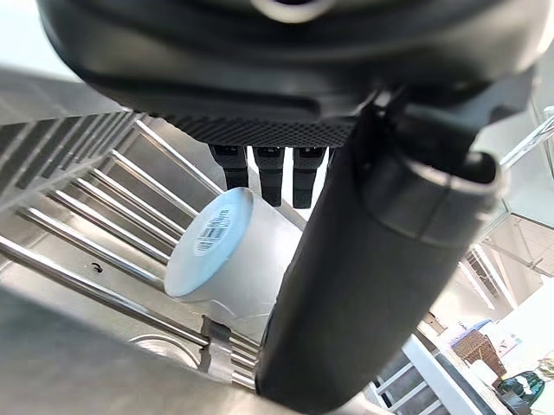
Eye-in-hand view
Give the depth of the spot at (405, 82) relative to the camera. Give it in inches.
1.7 inches
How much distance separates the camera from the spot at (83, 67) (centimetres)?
4.4 centimetres
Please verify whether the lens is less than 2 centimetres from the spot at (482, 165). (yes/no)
no
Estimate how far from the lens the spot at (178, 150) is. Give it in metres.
0.320 metres
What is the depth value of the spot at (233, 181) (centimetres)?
15.6 centimetres
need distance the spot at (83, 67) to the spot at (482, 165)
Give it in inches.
2.9 inches
